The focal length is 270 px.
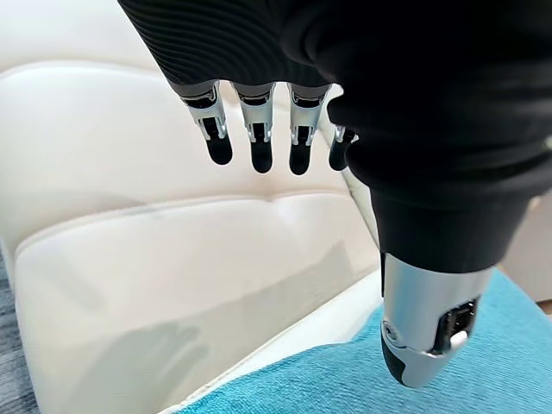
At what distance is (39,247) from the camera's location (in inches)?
8.98

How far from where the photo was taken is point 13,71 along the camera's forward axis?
272 mm

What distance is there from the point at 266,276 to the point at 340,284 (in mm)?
118

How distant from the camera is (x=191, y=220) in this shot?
262mm

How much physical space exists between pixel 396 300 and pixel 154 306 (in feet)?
0.70

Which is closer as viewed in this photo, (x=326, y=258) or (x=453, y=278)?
(x=453, y=278)

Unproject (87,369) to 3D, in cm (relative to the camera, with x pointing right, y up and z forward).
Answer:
(-14.9, -11.3, 20.9)

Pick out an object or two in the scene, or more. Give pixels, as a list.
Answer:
- cushion (344, 385)

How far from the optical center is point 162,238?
247 millimetres

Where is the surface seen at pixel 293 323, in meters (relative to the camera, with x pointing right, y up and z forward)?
(0.013, -0.108, 0.289)

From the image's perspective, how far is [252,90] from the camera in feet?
0.39

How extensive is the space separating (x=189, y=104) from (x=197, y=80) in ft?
0.14

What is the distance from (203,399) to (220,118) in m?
0.18

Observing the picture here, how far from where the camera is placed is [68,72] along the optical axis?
0.27 m

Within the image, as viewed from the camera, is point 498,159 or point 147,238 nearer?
point 498,159

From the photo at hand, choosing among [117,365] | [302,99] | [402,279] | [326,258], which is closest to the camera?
[402,279]

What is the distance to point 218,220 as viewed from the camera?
278mm

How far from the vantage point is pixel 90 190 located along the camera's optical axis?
9.79 inches
